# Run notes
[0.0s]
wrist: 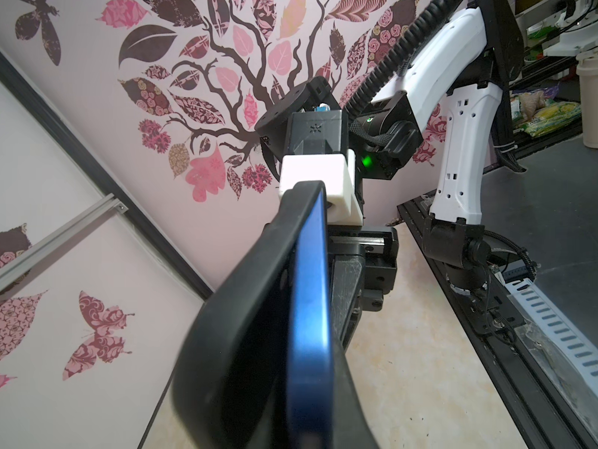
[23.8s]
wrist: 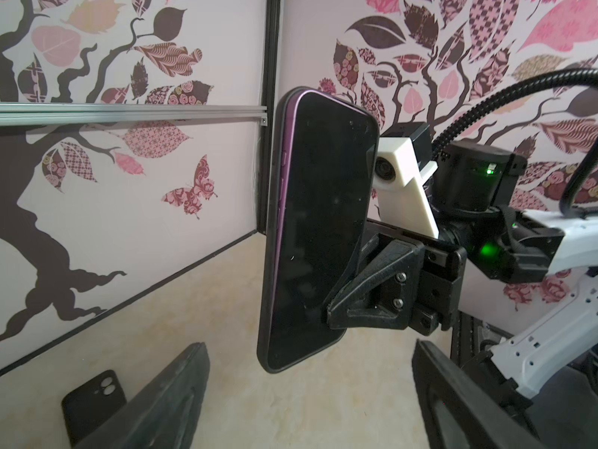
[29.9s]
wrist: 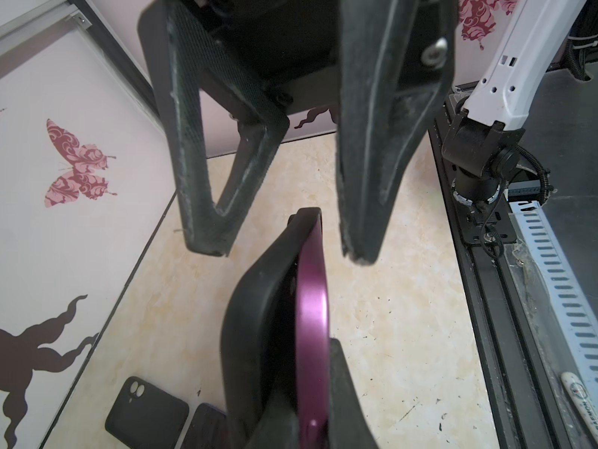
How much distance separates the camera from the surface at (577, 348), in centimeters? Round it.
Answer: 29 centimeters
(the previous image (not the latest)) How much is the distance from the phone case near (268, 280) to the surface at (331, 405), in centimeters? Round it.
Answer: 46 centimeters
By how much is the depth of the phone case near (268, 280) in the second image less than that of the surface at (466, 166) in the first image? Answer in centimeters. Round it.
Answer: 22 centimeters
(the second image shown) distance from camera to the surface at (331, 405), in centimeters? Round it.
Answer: 48 centimeters
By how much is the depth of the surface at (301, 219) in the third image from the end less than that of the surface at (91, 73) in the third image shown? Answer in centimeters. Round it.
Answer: 55 centimeters
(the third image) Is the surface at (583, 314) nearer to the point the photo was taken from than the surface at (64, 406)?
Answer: yes
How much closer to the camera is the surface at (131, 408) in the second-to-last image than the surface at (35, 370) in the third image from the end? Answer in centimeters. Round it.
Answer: 46 centimeters
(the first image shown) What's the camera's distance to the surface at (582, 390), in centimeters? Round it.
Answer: 30 centimeters
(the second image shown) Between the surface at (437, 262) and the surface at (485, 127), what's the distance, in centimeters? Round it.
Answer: 56 centimeters
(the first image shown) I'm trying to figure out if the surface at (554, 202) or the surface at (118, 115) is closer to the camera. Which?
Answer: the surface at (554, 202)
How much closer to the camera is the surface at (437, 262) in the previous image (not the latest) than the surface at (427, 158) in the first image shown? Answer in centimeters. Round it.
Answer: 48 centimeters
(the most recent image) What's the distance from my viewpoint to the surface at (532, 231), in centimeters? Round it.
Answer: 36 centimeters
